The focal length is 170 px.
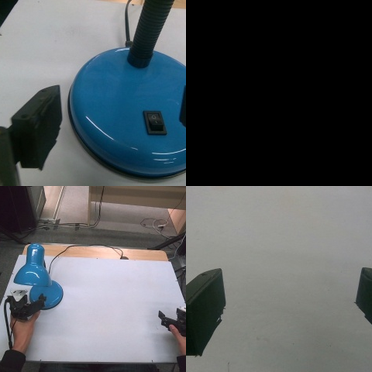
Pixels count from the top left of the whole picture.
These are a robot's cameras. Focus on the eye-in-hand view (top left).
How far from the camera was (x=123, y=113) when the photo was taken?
0.139 m

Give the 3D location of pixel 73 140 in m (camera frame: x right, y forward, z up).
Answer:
(-0.017, 0.150, -0.042)

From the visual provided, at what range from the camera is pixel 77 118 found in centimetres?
14.2

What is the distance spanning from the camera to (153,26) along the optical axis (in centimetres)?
14.0

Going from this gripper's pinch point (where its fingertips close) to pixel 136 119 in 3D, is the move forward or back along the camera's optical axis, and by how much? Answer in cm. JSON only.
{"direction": "forward", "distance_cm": 2.5}

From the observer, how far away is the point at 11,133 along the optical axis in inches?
2.70

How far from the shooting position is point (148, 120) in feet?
0.437

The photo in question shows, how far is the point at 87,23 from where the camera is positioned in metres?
0.265

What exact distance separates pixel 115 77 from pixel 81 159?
7.9 centimetres

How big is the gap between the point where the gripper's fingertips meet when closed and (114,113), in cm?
3.2

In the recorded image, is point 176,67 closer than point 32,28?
Yes

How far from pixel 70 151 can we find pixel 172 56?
184mm

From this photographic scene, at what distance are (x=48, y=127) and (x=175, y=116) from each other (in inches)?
4.27

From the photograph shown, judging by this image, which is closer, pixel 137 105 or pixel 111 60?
pixel 137 105

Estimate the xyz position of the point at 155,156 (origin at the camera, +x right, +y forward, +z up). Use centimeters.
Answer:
(4.6, 12.0, -4.7)

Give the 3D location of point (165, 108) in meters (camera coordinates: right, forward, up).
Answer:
(0.063, 0.142, -0.014)

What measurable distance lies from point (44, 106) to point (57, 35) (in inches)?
7.42

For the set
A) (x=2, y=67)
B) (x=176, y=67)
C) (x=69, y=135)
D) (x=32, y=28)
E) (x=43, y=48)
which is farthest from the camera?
(x=32, y=28)

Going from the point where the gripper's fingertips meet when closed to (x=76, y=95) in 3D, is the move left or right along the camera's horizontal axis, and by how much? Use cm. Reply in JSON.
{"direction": "left", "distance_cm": 3.2}

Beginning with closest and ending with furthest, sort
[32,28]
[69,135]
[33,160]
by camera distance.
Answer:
[33,160], [69,135], [32,28]

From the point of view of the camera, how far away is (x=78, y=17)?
27.5 centimetres

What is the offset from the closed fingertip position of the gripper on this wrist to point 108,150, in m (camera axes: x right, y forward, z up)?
(-0.006, 0.016, -0.042)

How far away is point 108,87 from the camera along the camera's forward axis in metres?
0.155

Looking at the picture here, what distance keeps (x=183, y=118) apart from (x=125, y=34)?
0.564 ft

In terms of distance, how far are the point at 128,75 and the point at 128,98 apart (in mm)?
27

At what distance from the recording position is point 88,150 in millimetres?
142

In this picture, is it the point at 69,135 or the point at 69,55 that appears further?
the point at 69,55
